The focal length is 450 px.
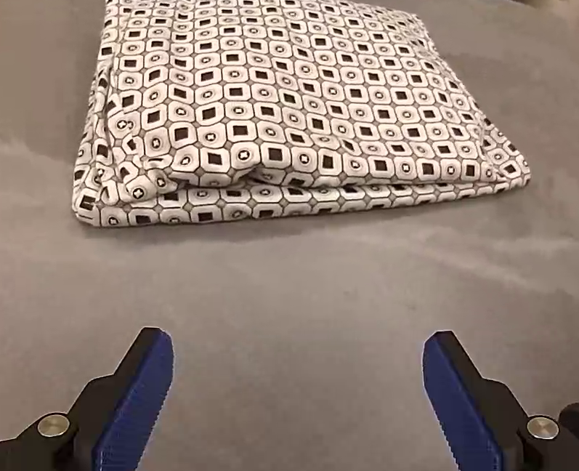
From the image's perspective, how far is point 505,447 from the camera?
7.1 cm

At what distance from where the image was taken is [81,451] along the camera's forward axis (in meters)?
0.070

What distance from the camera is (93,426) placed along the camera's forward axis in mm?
76

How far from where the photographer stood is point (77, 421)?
7.6cm

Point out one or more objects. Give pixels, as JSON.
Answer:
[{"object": "folded garment", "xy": [286, 107]}]

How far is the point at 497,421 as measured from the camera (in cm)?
7.8

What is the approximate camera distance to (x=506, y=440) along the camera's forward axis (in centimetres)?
7.3
